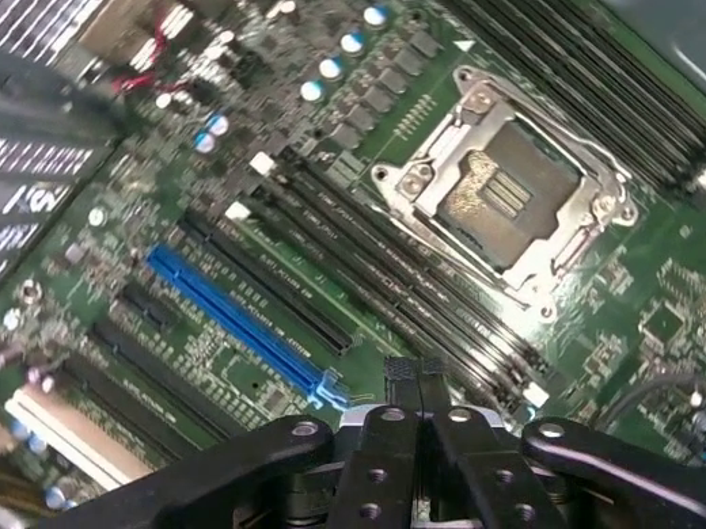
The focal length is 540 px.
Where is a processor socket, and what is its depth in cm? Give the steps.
Position in the image: (509, 196)
Edge pixels: (456, 261), (556, 120)
Span in pixels = sqrt((556 - 456)**2 + (261 - 120)**2) = 173 px
Real span ~ 7.5 cm
Distance = focal length * real span / span in pixels = 540 * 7.5 / 173 = 23.4 cm
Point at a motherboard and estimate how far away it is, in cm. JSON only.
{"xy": [398, 145], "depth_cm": 23.2}
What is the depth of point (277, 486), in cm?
9.3
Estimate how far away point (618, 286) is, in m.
0.24
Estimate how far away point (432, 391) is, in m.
0.13
